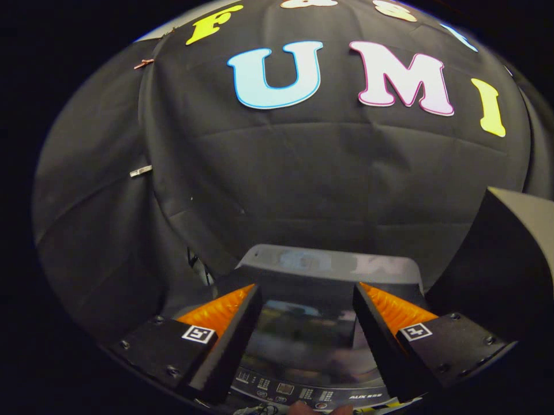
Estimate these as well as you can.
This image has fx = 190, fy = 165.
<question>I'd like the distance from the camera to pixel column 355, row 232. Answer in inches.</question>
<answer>From the lens, pixel column 355, row 232 is about 27.3 in away.</answer>
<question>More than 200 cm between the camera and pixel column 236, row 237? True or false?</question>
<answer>False.</answer>
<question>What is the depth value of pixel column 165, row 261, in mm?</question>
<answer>The z-distance from the camera to pixel column 165, row 261 is 916 mm.</answer>
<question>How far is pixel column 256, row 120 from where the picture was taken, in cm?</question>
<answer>In camera coordinates, pixel column 256, row 120 has a depth of 57.3 cm.</answer>
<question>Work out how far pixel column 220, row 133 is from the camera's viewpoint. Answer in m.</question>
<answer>Pixel column 220, row 133 has a depth from the camera of 0.626 m.</answer>
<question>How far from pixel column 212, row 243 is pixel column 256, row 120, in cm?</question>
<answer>The real-world distance between pixel column 256, row 120 and pixel column 212, row 243 is approximately 71.8 cm.</answer>
